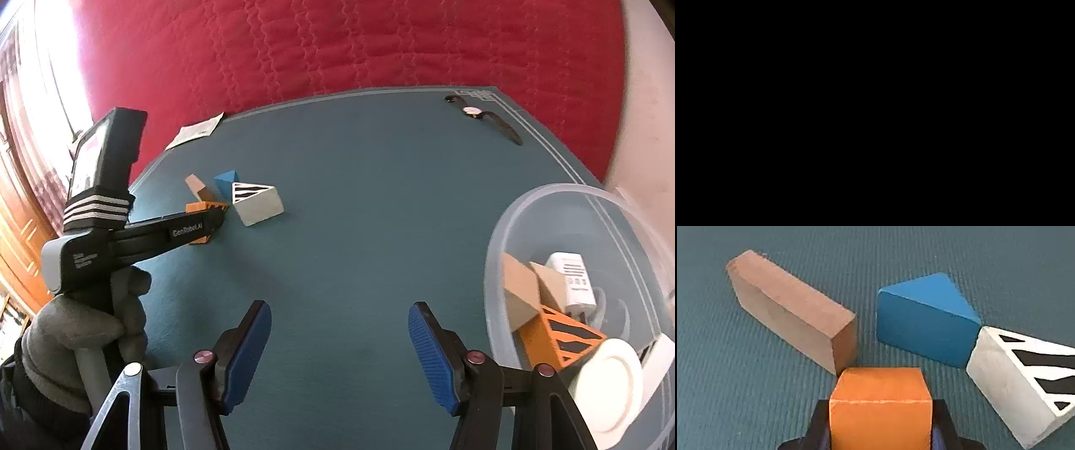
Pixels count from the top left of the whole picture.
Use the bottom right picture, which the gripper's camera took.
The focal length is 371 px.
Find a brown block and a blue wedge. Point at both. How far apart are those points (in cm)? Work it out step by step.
Brown block: at (794, 313), depth ≈ 12.7 cm
Blue wedge: at (925, 319), depth ≈ 13.4 cm
Difference across the image ≈ 4.7 cm
Depth difference = 13.4 - 12.7 = 0.7 cm
Total distance = √(difference across the image² + depth difference²) = √(4.7² + 0.7²) = 4.8 cm
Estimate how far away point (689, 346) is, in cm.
14.8
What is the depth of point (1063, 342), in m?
0.158
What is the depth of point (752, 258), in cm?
14.4
